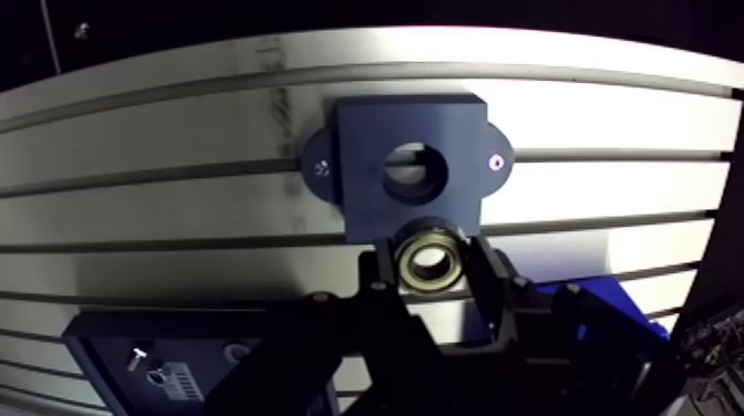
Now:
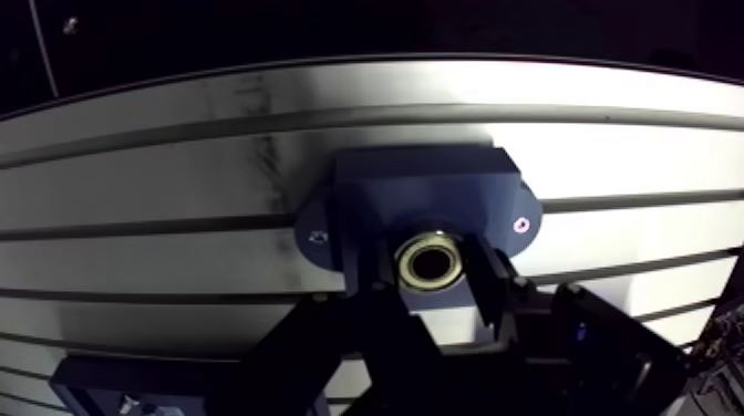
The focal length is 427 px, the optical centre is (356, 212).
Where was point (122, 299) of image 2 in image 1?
[139, 248]
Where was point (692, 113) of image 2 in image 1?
[655, 78]
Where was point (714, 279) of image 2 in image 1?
[693, 243]
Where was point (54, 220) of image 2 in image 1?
[82, 170]
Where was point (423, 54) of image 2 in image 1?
[412, 21]
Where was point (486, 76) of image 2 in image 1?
[465, 39]
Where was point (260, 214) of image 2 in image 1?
[271, 158]
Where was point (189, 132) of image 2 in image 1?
[214, 86]
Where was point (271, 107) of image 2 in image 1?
[286, 64]
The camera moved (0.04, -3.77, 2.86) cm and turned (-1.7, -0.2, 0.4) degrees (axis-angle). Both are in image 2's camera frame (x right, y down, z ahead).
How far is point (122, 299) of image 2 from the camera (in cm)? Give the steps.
In image 1: (139, 248)
Lens distortion: too large to triangulate
Estimated depth ≈ 23.7 cm
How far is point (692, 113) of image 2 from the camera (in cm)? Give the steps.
In image 1: (655, 78)
Lens distortion: too large to triangulate
Estimated depth ≈ 18.2 cm
